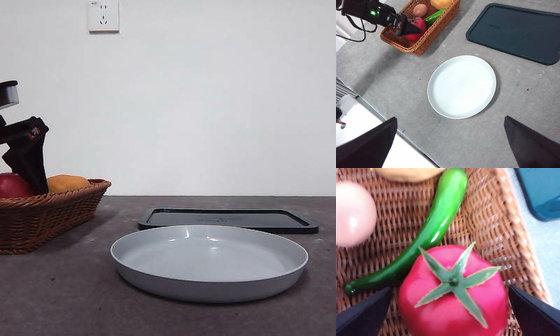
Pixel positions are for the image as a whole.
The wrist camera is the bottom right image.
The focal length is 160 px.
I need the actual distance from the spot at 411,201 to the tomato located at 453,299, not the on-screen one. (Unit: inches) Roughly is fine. 5 in
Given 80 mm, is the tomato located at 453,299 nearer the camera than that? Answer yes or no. no
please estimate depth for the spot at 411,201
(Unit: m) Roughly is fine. 0.18 m.
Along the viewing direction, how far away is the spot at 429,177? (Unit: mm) Depth: 169 mm.
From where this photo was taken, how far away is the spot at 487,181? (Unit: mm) Its depth is about 160 mm.
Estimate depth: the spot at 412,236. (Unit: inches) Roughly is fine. Maybe 7 in.
